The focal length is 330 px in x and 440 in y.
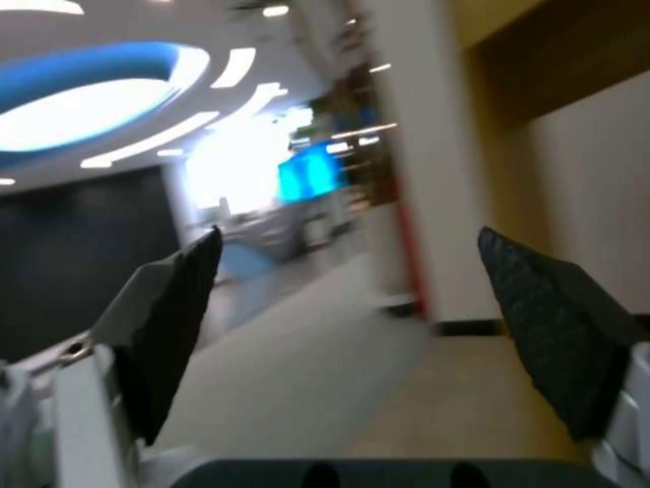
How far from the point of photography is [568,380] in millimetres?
86

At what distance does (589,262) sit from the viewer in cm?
100.5

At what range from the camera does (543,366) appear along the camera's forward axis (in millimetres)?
94

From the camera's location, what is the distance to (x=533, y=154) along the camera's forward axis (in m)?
0.573

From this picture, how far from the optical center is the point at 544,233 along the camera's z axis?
0.564 m
